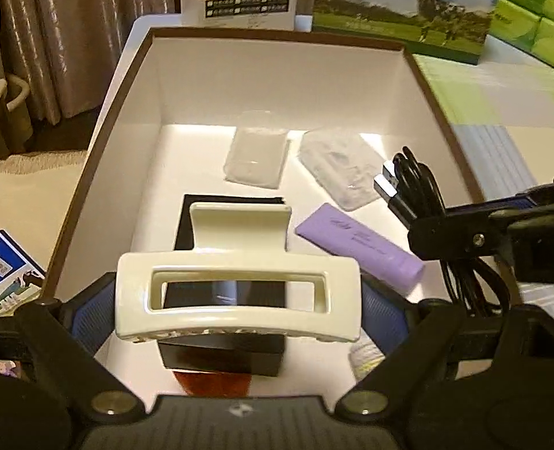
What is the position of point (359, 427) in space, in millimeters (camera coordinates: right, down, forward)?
(13, 30, 58)

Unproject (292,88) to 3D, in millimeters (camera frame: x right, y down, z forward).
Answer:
(16, -134, 407)

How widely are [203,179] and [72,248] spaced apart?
0.195 m

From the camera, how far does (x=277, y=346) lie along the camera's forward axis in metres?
0.258

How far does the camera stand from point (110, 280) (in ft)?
0.443

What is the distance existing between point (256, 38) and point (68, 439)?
0.374m

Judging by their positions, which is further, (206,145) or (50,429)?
(206,145)

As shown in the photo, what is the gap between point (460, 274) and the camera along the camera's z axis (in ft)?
0.579

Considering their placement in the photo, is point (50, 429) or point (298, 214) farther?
point (298, 214)

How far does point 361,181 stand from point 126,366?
0.832 feet

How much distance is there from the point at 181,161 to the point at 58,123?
1409mm

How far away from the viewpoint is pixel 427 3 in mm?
524

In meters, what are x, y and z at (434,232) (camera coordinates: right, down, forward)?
(0.068, 0.004, 0.177)

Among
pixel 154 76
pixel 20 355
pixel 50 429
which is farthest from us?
pixel 154 76

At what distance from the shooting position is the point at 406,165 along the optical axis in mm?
194

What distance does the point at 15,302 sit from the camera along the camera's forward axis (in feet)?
1.556

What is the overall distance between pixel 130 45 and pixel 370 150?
376 millimetres

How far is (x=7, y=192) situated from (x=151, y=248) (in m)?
0.551

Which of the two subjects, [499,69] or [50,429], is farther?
[499,69]

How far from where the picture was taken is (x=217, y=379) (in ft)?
0.903

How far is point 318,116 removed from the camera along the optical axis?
1.427 ft

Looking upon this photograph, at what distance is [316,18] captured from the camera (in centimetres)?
56.2

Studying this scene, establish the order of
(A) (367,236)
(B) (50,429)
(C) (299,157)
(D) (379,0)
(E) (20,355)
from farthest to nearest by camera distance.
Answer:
(D) (379,0), (C) (299,157), (A) (367,236), (E) (20,355), (B) (50,429)
